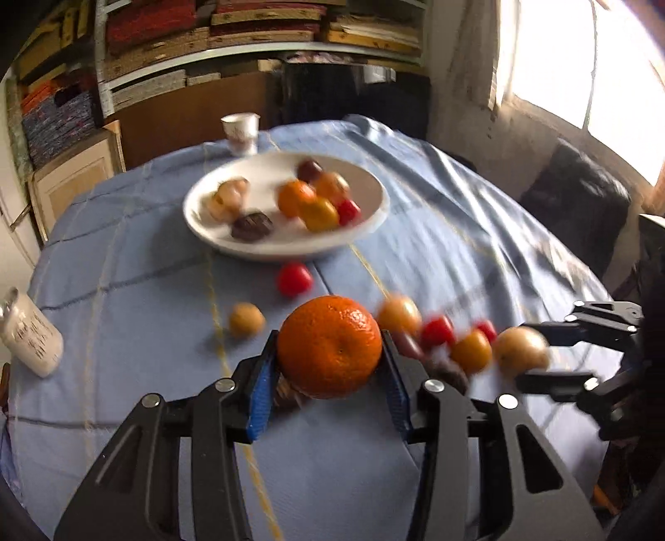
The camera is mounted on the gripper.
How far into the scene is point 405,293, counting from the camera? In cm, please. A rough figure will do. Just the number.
25
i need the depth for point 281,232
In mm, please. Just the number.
287
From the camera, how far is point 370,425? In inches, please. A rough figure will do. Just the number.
6
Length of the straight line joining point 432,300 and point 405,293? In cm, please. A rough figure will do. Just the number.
3
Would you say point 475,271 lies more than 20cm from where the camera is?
yep
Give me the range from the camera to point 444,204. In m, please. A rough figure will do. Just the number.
0.36
